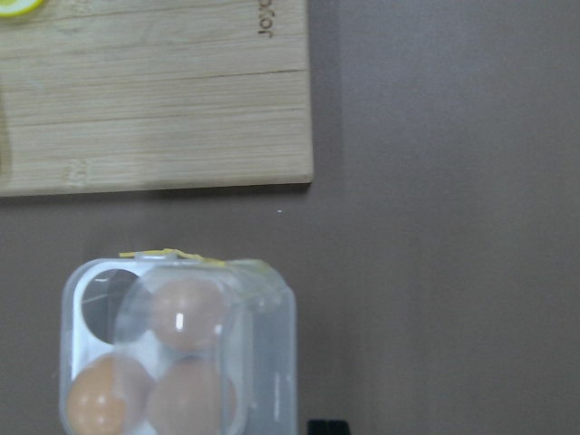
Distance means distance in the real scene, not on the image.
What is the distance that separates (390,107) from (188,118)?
0.403 feet

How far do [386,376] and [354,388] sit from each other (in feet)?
0.065

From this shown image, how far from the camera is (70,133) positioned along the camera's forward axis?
0.263m

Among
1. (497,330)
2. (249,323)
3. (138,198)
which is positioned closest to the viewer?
(249,323)

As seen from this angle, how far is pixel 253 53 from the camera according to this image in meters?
0.252

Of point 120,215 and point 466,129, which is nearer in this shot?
point 466,129

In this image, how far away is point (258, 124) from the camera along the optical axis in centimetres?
24.8

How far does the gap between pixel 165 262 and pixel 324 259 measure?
93 millimetres

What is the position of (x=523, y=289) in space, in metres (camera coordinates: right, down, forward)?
(0.133, 0.042, 0.240)

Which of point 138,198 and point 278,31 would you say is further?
point 138,198

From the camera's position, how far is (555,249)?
0.239 m

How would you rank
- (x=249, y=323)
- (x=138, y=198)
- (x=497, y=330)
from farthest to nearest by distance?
(x=138, y=198) > (x=497, y=330) > (x=249, y=323)

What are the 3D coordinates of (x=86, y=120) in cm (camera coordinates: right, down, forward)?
(-12.8, -6.0, 26.3)

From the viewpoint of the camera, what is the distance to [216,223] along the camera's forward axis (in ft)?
0.865

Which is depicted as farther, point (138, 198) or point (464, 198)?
point (138, 198)

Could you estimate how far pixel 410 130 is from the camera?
0.833 ft

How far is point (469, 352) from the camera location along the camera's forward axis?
9.46 inches

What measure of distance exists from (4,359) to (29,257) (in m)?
0.068

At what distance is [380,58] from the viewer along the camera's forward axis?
259 millimetres

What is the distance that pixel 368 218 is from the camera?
0.829 ft

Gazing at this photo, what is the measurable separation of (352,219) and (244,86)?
0.103 m

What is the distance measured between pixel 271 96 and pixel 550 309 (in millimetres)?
202

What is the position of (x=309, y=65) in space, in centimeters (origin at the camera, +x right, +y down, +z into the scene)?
(1.1, -9.4, 26.3)
